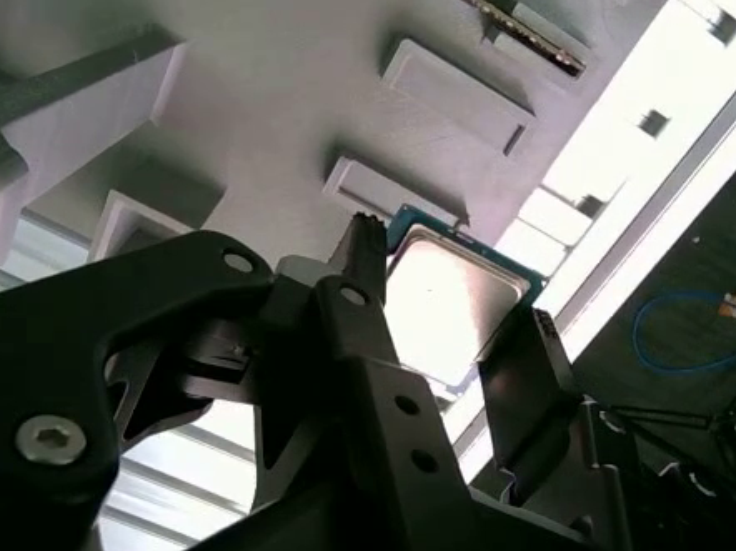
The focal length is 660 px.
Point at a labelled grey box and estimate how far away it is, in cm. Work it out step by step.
Location: (417, 72)
Edge pixels: (393, 58), (521, 135)
Apparent size = sqrt((521 - 393)^2 + (135 - 58)^2) = 149 px
Physical size: about 5.5 cm
Distance = focal length * physical size / apparent size = 660 * 5.5 / 149 = 24.4 cm
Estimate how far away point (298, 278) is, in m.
0.120
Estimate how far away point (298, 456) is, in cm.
9.6
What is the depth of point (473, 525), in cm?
7.5
